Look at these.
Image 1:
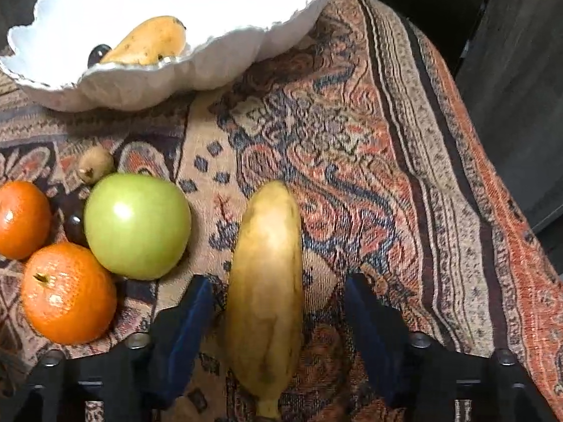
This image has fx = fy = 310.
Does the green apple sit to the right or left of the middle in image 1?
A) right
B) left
B

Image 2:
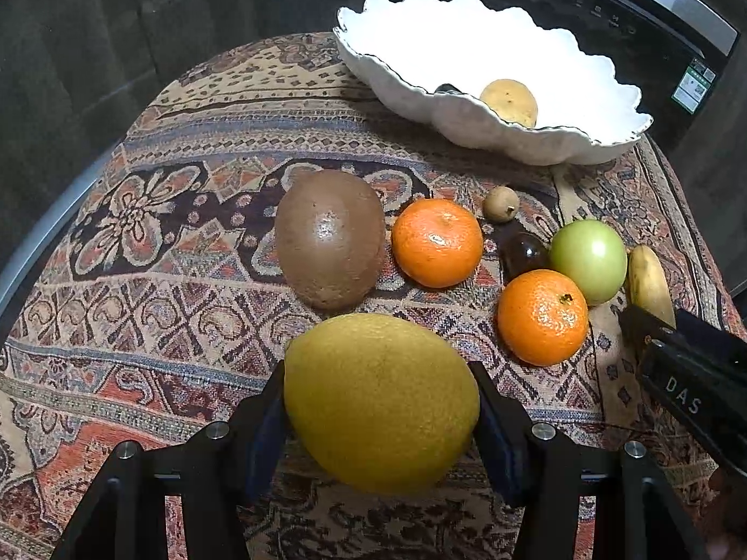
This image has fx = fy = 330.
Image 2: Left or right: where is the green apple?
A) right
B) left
A

